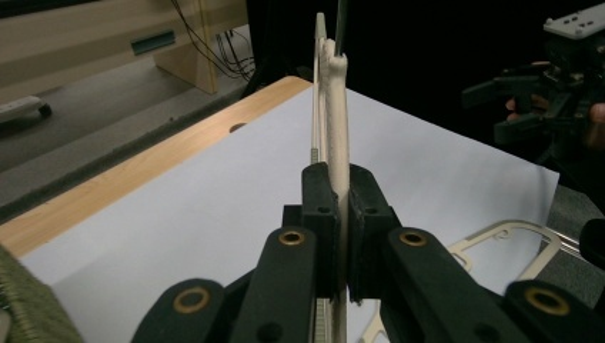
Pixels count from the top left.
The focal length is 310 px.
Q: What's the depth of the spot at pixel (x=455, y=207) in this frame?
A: 459 mm
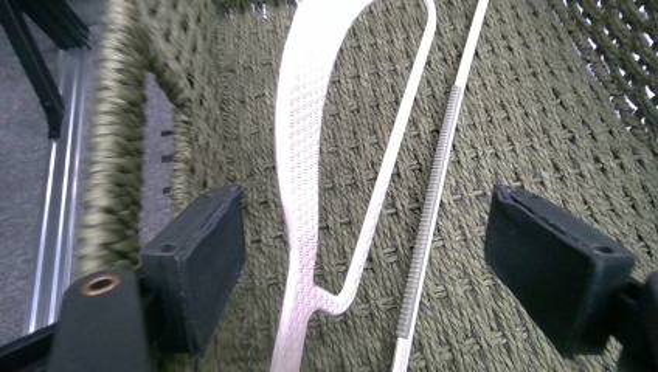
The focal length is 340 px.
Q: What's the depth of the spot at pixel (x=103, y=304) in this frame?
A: 54 mm
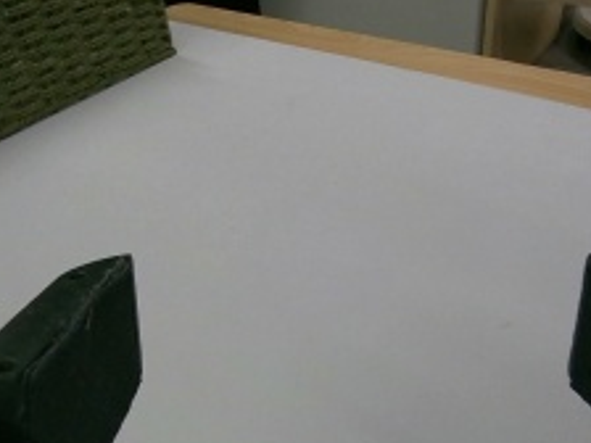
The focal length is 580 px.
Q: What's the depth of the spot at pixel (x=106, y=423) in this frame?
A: 84 mm
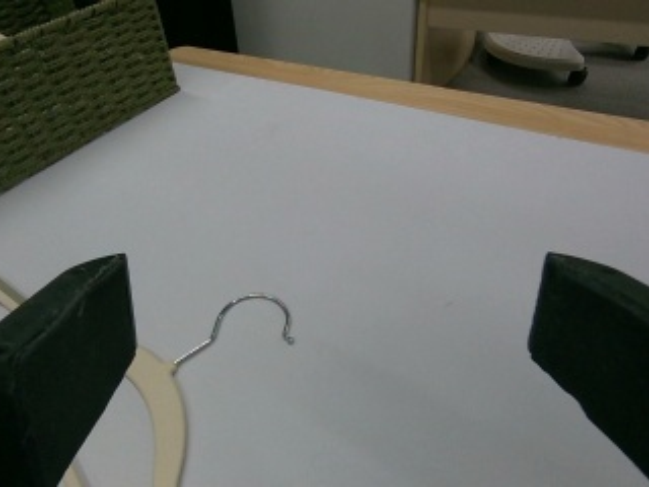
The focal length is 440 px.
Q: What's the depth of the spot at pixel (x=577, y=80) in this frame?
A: 1701 mm
